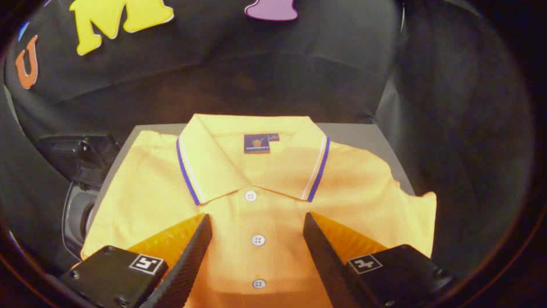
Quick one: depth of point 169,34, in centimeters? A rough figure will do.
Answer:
34
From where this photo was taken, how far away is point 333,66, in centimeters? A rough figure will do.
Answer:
46
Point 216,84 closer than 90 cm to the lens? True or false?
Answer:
true
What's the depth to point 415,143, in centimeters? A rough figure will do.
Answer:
42
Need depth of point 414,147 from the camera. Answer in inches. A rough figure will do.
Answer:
17
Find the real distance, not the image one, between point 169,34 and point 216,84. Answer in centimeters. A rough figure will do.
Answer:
24
